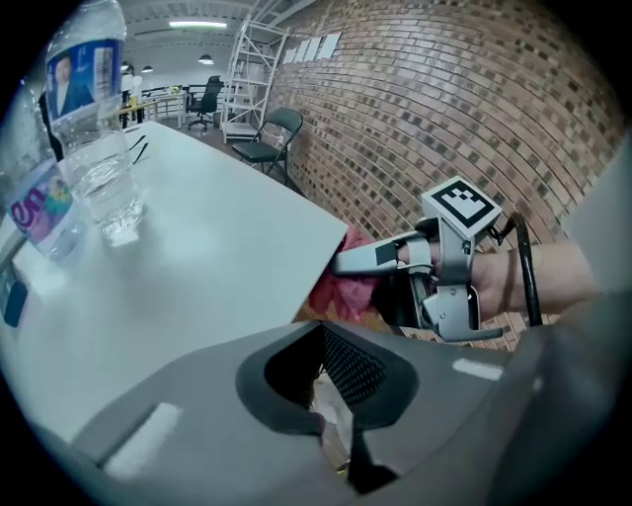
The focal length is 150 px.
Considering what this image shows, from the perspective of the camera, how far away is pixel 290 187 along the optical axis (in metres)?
1.654

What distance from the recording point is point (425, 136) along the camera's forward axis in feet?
1.809

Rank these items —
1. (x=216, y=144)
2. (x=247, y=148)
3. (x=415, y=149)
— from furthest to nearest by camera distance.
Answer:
(x=216, y=144)
(x=247, y=148)
(x=415, y=149)

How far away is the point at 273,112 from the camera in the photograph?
110.6 cm

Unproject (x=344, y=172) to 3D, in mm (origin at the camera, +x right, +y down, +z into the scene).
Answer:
(183, -565, 1029)

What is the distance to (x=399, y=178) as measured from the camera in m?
0.733

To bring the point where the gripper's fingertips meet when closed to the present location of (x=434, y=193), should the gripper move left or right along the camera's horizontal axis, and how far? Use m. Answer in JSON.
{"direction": "right", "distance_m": 0.103}

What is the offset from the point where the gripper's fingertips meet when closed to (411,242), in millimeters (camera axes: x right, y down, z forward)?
(73, -59, 10)

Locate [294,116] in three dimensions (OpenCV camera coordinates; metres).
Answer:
(-0.216, -1.166, 1.049)

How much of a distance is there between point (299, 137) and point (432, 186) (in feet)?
4.377

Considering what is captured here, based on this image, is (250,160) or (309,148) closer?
(250,160)

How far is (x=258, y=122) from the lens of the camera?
2035 millimetres

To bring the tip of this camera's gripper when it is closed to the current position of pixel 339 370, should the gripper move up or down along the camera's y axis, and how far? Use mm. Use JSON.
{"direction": "down", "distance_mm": 26}

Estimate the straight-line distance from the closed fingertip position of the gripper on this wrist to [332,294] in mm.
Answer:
48

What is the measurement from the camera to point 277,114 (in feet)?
3.585

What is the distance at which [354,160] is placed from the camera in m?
0.935

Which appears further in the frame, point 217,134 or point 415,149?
point 217,134

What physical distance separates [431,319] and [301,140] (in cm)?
169.8

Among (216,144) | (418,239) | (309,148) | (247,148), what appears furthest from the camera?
(216,144)

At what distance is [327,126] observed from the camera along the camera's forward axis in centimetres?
102.6

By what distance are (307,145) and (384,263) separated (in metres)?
1.531

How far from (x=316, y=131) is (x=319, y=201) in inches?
25.05

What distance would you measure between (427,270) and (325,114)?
1.449 meters

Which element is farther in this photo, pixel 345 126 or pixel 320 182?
pixel 320 182

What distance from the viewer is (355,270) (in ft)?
0.455

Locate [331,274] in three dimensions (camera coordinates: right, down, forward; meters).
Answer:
(0.012, 0.027, 0.155)

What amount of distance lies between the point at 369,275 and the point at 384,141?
3.116ft
